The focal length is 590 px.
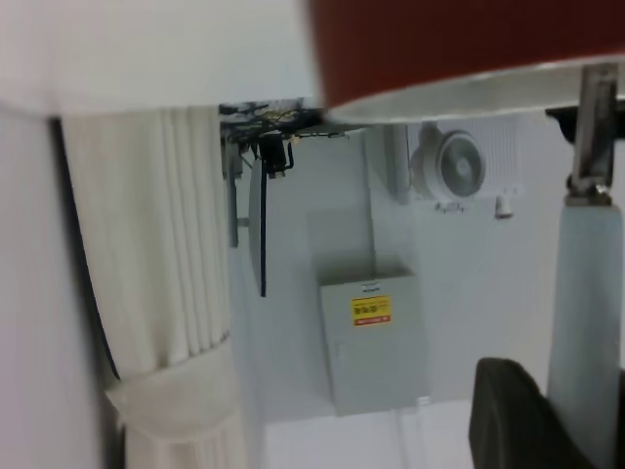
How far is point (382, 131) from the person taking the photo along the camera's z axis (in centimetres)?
312.2

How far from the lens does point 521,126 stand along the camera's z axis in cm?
310.1

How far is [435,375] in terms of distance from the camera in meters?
3.305

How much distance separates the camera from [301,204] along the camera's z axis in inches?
123.78

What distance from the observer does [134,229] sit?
2.386ft

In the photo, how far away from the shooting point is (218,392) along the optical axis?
2.623ft

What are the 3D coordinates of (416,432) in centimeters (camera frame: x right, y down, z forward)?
(61.2, 108.3, 335.7)

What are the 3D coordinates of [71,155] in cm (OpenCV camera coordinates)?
(-27.8, -9.9, 70.5)

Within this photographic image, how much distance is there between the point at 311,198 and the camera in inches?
123.56

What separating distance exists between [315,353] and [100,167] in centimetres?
267.7

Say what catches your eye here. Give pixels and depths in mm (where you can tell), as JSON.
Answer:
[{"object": "red cup", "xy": [468, 40], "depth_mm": 114}, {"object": "spoon", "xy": [586, 292]}]

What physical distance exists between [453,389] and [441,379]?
0.290ft

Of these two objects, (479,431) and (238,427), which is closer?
(479,431)

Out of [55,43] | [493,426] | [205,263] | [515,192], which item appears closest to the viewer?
[493,426]

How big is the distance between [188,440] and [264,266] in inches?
39.12

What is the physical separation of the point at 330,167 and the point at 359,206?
0.854ft

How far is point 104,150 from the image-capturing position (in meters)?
0.707

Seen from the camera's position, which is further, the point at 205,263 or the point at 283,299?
the point at 283,299
